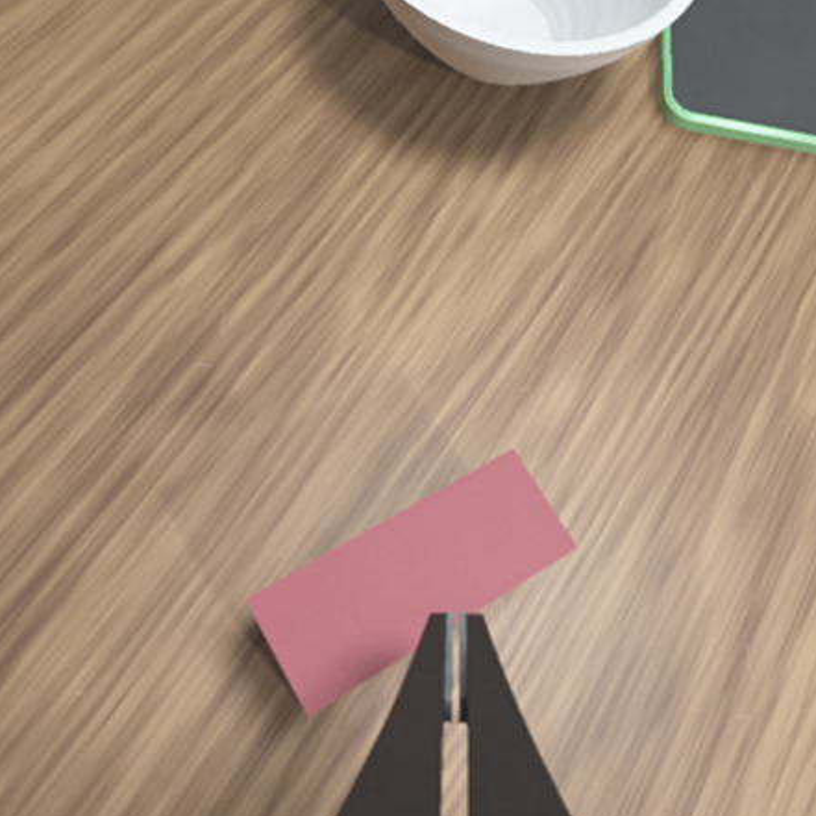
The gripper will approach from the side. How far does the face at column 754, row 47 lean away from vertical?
90°.
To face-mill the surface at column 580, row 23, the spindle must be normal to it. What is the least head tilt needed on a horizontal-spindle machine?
42°.
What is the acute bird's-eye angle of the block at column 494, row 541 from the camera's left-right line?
31°.
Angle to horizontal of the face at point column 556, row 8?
47°.
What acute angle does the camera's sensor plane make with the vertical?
68°.
